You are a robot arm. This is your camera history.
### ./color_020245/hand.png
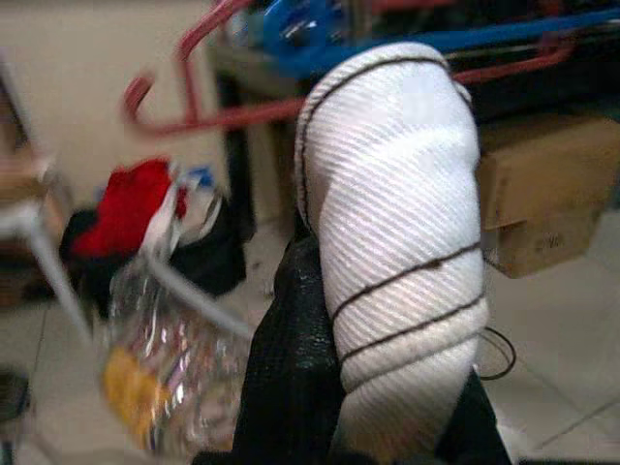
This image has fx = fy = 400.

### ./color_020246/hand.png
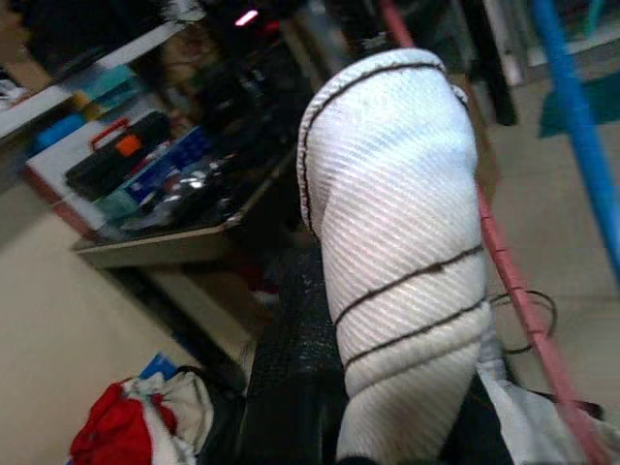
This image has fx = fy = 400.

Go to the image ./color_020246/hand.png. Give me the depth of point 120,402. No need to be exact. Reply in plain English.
39 inches.
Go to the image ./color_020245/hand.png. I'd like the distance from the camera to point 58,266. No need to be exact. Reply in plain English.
Estimated at 38 inches.
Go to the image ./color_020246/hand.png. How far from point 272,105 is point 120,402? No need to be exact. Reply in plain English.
My estimate is 33 inches.
